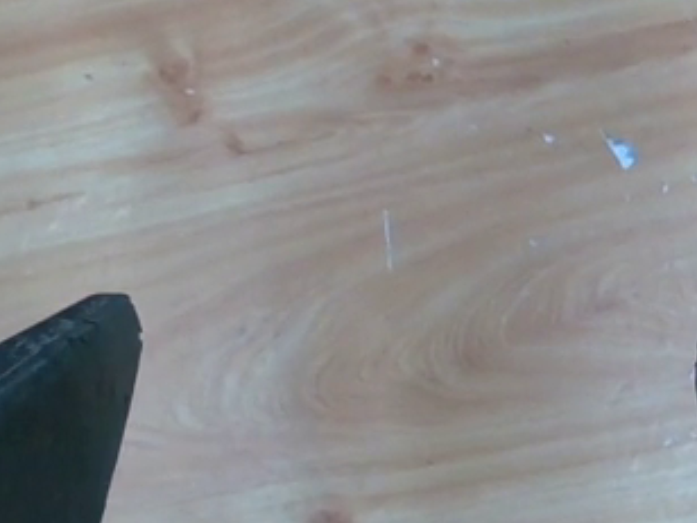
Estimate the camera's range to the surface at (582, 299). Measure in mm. about 356 mm
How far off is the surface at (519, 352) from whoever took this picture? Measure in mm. about 356 mm
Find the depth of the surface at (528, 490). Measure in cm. about 35.2 cm
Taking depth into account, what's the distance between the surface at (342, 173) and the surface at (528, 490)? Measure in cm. about 13.3 cm
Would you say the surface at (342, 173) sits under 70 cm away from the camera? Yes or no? yes
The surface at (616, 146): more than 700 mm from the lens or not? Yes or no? no
